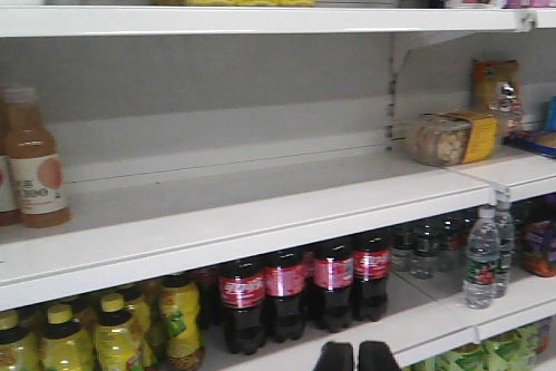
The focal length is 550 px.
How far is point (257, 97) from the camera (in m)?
1.087
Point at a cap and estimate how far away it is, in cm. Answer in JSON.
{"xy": [58, 312], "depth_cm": 77.2}
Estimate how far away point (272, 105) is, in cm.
110.7
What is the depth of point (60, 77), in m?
0.906
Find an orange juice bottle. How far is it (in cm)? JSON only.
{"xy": [30, 145], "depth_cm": 77.9}
